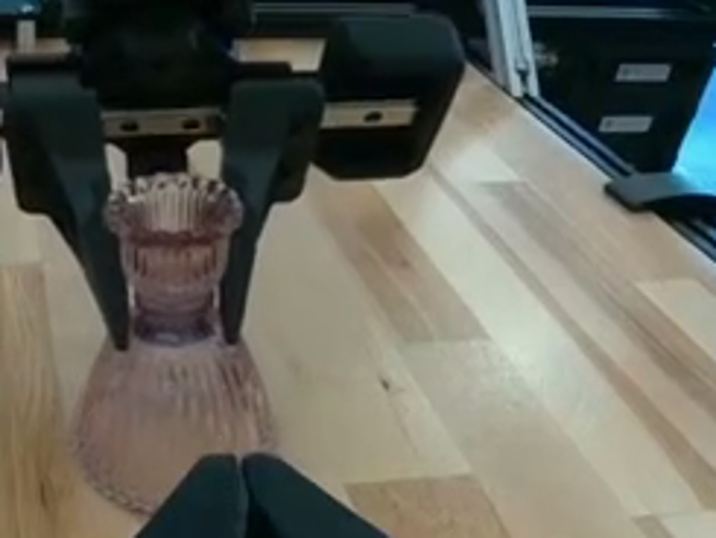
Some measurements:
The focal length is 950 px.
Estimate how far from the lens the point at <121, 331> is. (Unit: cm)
28.2 centimeters
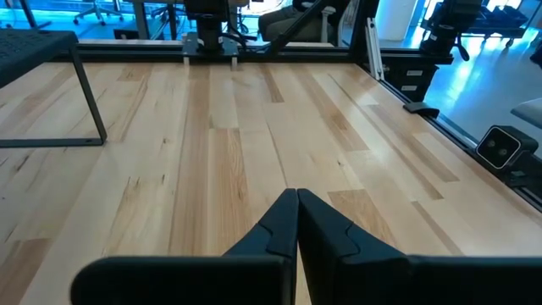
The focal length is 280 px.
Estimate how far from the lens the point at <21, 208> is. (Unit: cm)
27.2 centimeters
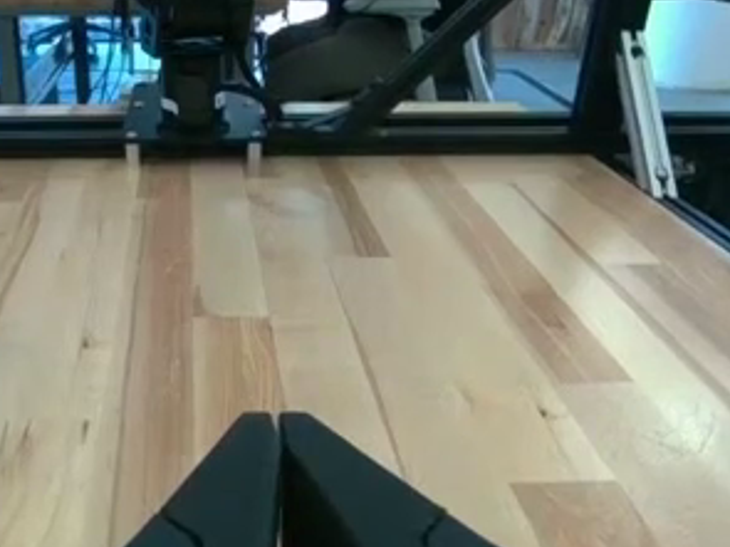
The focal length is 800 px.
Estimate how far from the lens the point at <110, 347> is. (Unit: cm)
42.7 centimeters
